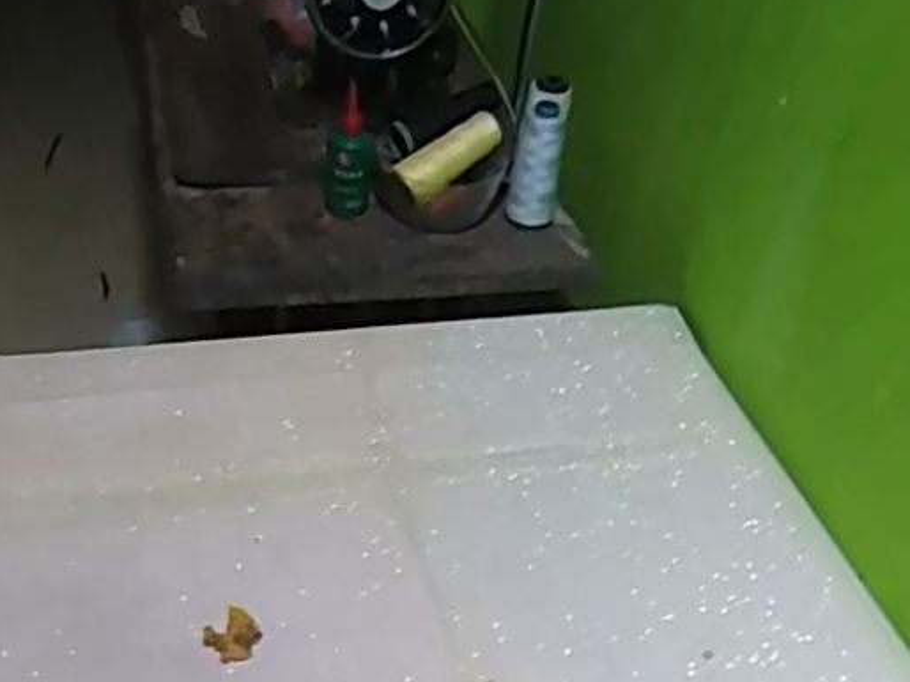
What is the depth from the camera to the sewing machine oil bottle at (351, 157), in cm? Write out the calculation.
Opposite edges: (352, 79), (343, 220)
Actual size parallel to the image plane: about 12.8 cm
Size in the image = sqrt((352 - 343)^2 + (220 - 79)^2) = 141 px
Focal length: about 1050 px
Depth = focal length * actual size / size in the image = 1050 * 12.8 / 141 = 95.3 cm
